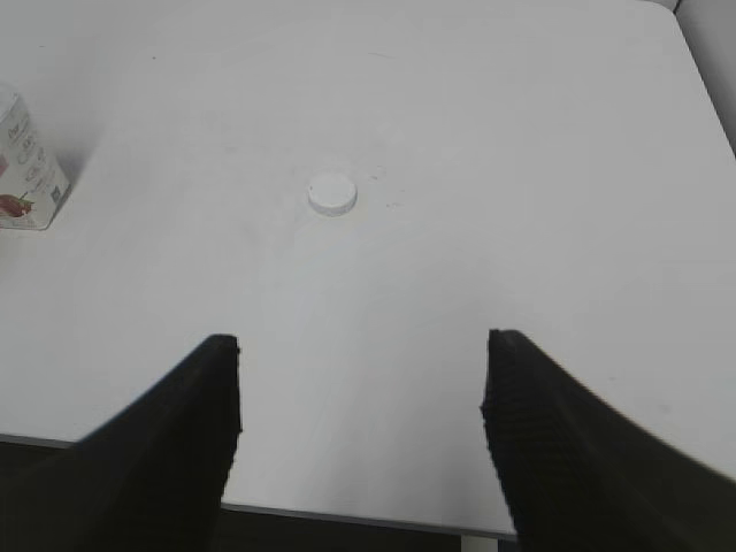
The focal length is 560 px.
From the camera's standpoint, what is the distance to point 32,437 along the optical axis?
34.2 cm

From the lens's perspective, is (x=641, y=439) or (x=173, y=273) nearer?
(x=641, y=439)

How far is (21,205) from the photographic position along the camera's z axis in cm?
40.5

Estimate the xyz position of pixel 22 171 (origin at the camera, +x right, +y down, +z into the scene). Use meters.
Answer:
(-0.240, -0.057, 0.393)

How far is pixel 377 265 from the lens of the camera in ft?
1.404

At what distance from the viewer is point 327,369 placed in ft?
1.233

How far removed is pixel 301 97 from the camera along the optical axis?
1.779 ft

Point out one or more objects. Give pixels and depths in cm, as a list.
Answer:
- cap (331, 193): 46.2 cm
- bottle (25, 165): 39.4 cm

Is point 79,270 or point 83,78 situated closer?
point 79,270

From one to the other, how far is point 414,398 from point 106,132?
0.358 metres

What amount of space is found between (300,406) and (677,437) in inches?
9.39

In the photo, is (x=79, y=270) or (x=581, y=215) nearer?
(x=79, y=270)

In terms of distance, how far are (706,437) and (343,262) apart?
0.873 feet

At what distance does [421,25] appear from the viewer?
0.622 metres

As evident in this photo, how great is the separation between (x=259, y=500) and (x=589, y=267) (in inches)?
11.30

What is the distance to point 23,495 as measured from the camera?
0.218ft

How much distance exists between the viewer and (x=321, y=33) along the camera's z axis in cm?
60.4

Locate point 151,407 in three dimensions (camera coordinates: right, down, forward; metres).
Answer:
(-0.034, 0.024, 0.088)
